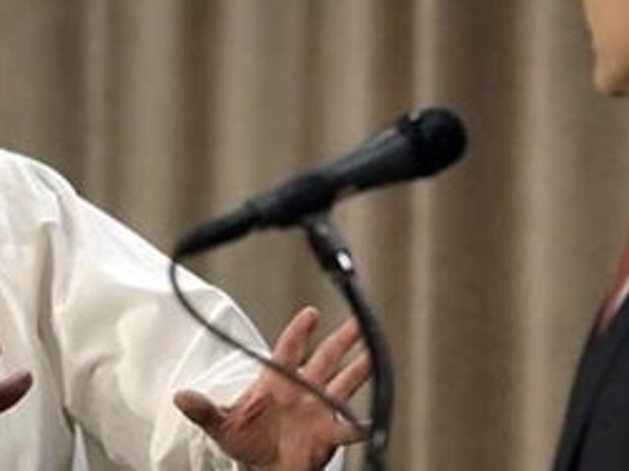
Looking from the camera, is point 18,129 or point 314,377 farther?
point 18,129

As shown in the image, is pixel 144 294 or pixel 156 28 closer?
pixel 144 294

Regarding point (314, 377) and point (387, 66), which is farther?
point (387, 66)

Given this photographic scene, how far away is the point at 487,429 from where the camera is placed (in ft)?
29.7

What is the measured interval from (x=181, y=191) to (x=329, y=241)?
3.76 m

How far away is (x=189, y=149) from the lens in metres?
9.49

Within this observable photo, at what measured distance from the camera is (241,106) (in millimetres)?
9373

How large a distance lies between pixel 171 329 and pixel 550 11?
1209 mm

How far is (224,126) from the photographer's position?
30.9ft

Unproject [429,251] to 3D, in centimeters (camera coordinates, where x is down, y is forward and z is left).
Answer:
(2, 904, -16)

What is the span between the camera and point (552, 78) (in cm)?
894

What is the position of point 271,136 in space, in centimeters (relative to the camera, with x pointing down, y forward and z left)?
(-14, 932, 6)

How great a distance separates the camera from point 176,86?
9.50 meters

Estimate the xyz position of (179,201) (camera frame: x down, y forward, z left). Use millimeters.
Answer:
(-50, 9490, 200)

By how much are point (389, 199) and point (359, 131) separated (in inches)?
4.3

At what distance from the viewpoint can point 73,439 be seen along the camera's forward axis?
8.18 metres

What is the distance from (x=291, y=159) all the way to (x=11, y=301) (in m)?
1.24

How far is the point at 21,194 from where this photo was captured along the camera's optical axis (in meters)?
8.19

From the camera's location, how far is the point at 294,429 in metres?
7.35

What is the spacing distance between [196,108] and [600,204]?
835 millimetres

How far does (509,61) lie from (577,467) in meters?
3.28
